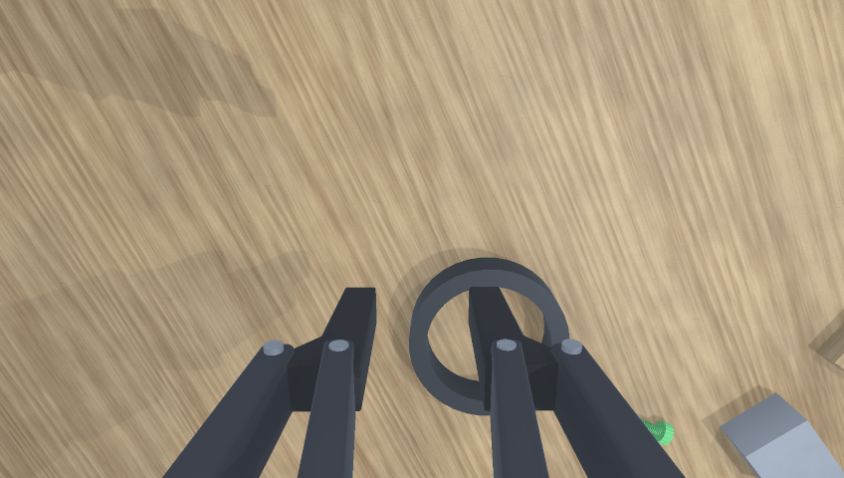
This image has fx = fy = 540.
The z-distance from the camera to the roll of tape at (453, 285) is 31.9cm.
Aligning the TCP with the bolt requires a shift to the right.
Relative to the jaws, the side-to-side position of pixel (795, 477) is 23.4cm to the right.
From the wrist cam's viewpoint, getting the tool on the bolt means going down.
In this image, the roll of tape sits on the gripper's right.
